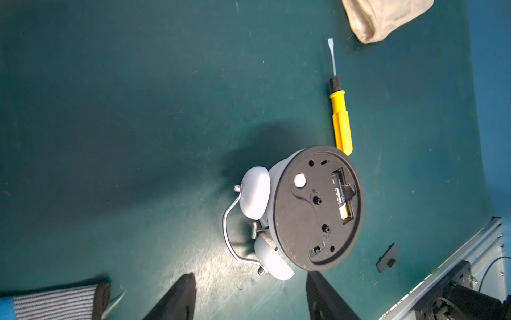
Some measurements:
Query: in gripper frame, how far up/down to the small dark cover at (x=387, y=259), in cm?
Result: Down 16 centimetres
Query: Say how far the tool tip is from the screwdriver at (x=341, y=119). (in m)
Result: Approx. 0.22 metres
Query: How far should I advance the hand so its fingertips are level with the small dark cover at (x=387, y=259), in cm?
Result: Approx. 14 centimetres
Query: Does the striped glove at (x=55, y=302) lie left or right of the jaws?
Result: Left
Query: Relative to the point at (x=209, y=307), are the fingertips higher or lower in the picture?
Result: Higher
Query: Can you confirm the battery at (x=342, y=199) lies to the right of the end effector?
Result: Yep
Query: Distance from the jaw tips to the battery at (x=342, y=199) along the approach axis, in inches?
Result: Approx. 4 inches
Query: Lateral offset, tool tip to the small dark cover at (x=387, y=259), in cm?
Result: Right 22 centimetres
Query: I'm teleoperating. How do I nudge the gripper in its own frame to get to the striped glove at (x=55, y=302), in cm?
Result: Left 15 centimetres / down 6 centimetres / forward 2 centimetres
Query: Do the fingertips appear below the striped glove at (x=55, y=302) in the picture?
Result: Nope
